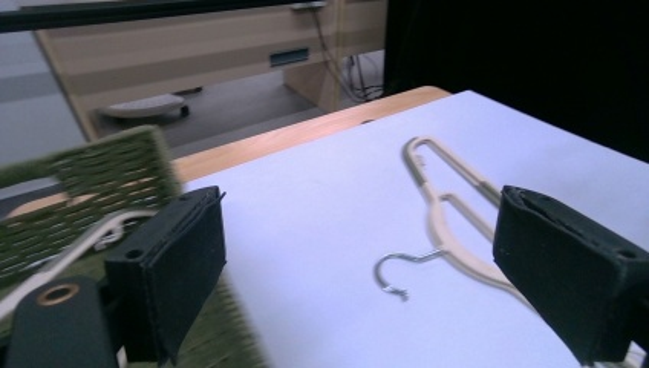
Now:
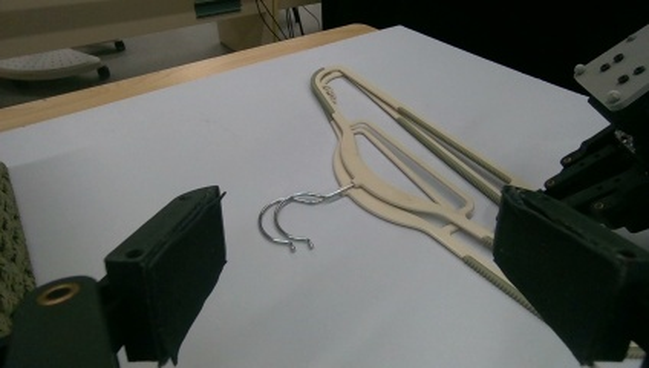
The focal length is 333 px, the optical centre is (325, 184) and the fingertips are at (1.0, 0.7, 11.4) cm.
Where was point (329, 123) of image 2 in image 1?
[420, 191]
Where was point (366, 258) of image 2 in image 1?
[461, 312]
